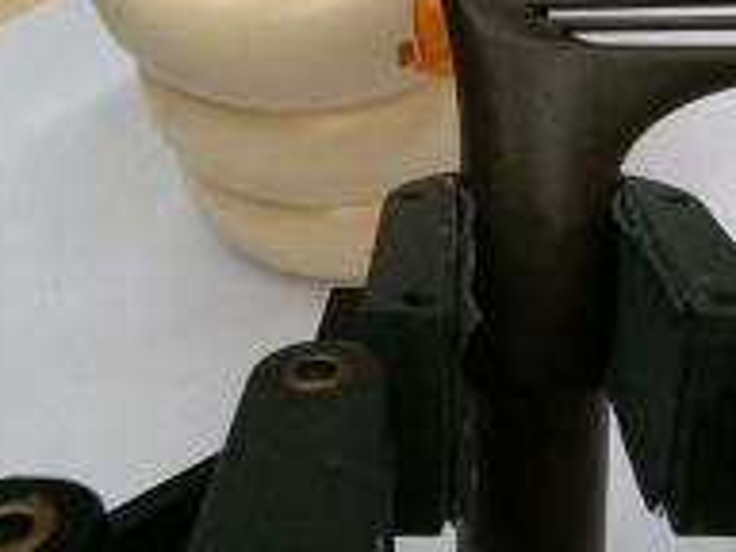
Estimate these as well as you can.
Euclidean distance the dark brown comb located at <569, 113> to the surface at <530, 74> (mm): 6
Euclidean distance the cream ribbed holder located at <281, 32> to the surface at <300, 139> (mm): 29
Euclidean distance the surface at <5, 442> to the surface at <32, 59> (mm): 155
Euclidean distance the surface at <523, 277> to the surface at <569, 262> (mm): 6
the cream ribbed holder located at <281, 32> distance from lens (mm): 164
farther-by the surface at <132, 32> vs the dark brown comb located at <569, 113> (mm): 88
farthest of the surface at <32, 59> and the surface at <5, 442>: surface at <32, 59>
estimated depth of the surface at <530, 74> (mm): 91
